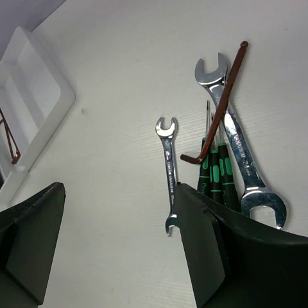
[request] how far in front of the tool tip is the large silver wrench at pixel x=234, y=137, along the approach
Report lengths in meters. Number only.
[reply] 0.128
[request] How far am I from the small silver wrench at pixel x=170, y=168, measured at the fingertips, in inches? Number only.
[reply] 8.4
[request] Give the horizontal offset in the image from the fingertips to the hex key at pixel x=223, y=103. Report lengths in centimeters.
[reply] 12.4 right
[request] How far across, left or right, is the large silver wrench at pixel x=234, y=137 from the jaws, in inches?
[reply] 5.4 right
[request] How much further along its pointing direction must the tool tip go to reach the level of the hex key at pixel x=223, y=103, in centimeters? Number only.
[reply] 16.2
